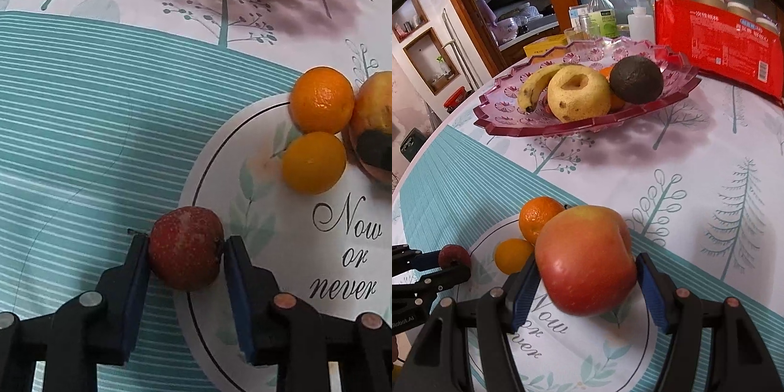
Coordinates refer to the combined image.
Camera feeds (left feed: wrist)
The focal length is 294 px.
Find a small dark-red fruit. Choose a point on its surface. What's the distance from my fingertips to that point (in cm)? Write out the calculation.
Where the fingertips would meet: at (182, 247), depth ~ 13.1 cm
Small dark-red fruit: at (186, 255), depth ~ 9.9 cm
Ahead = object depth - fingertip depth = 9.9 - 13.1 = -3.2 cm
Right of the fingertips ~ 0.2 cm
Down from the fingertips ~ -0.5 cm
Distance = sqrt(ahead**2 + right**2 + down**2) = sqrt((-3.2)**2 + 0.2**2 + (-0.5)**2) = 3.2 cm
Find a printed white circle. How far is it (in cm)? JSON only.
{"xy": [351, 253], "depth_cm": 14.6}
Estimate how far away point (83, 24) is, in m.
0.17
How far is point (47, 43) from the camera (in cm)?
15.6
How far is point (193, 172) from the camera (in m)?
0.14
